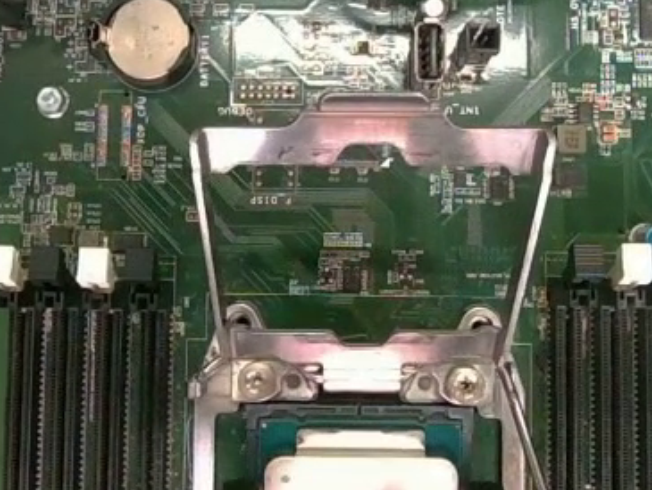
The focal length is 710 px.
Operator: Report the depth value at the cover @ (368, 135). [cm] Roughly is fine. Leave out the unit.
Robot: 16
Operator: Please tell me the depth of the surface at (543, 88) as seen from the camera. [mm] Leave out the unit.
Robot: 168
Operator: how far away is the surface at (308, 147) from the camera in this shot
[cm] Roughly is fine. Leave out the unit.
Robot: 16
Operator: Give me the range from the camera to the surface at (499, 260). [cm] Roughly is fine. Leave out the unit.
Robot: 17
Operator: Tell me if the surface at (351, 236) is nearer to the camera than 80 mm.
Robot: No
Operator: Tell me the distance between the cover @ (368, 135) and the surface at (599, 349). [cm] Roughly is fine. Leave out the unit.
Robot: 7
